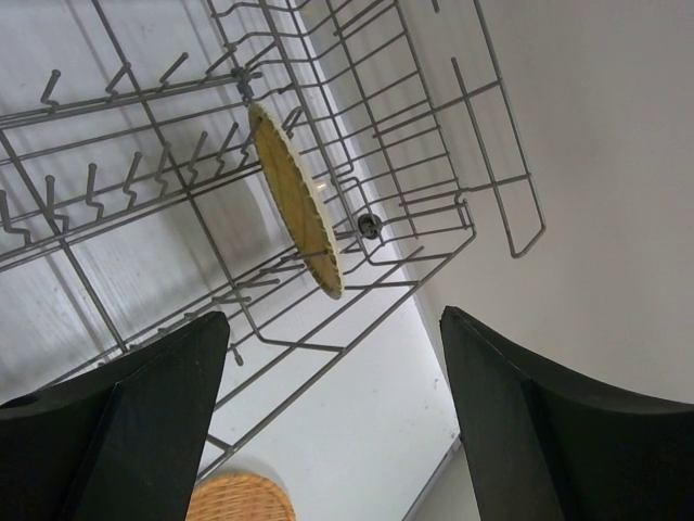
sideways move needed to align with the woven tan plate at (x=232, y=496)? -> 0.108 m to the left.
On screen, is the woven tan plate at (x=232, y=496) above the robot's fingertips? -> Nope.
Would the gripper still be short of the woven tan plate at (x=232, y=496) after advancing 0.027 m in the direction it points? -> Nope.
